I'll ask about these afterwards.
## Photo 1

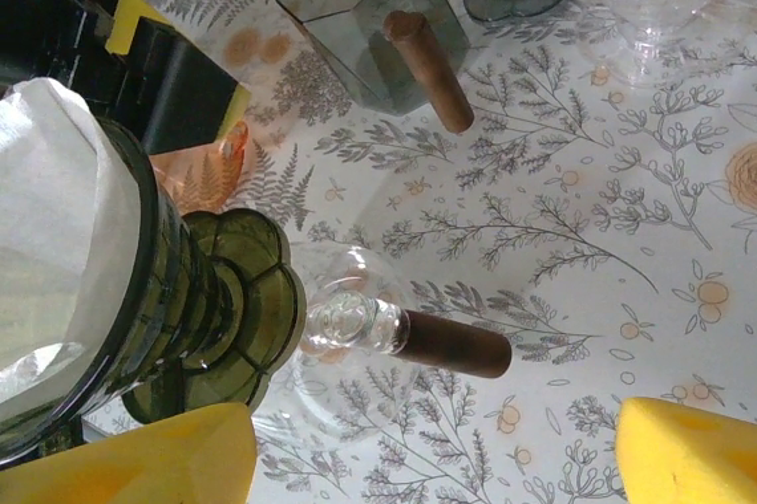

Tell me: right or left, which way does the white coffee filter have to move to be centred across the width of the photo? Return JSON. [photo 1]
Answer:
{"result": "right"}
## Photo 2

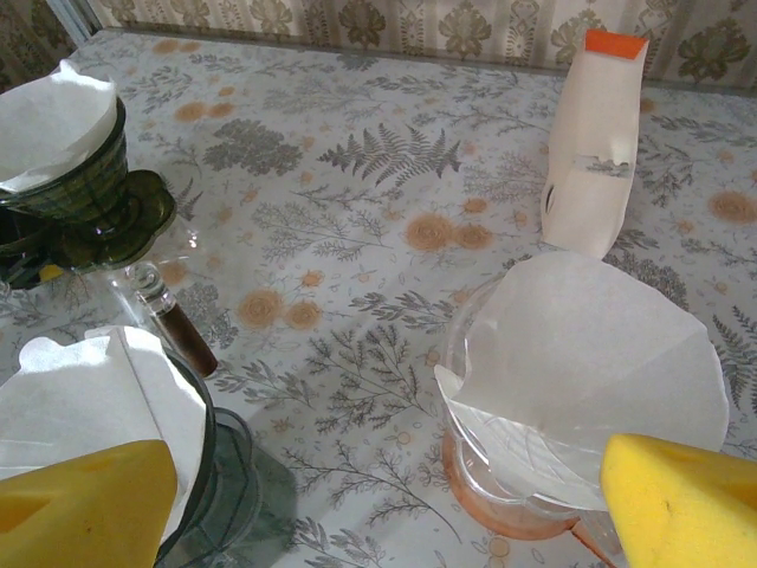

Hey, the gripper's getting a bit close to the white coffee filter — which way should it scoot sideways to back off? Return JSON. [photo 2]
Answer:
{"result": "left"}
